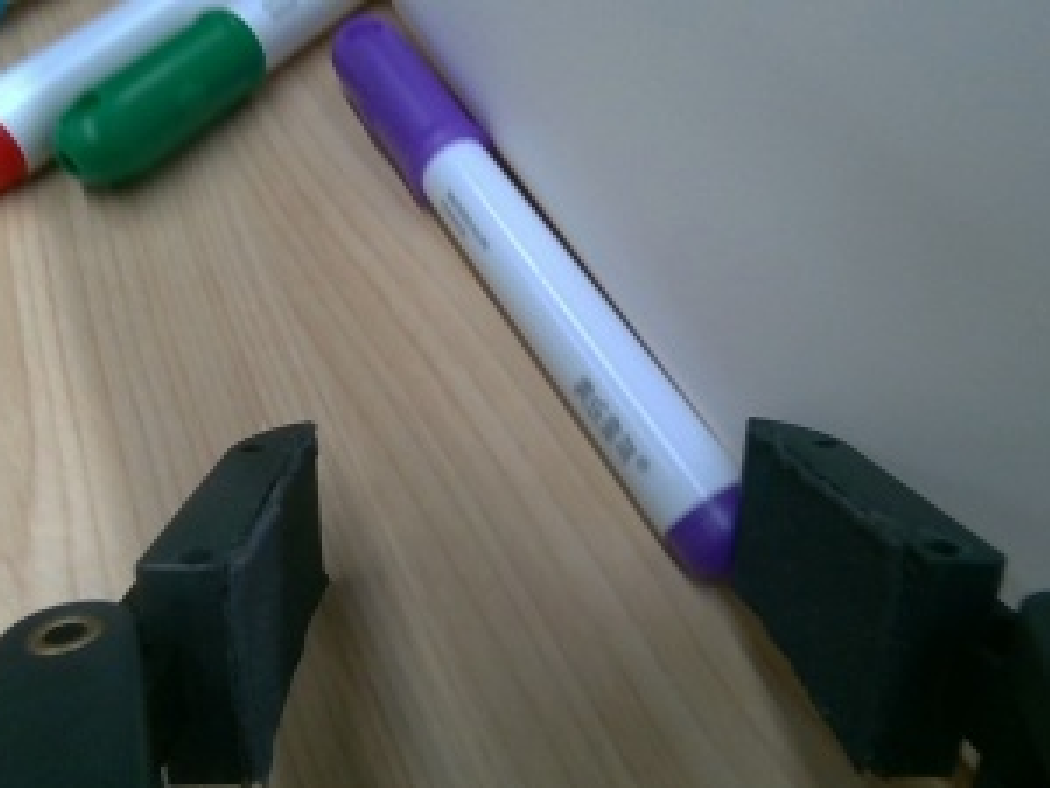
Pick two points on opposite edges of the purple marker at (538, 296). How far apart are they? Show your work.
Physical span ~ 1.4 cm
Opposite edges: (511, 317), (579, 268)
Apparent span = sqrt((579 - 511)**2 + (317 - 268)**2) = 84 px
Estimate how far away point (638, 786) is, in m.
0.098
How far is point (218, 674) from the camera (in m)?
0.064
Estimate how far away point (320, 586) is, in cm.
10.4
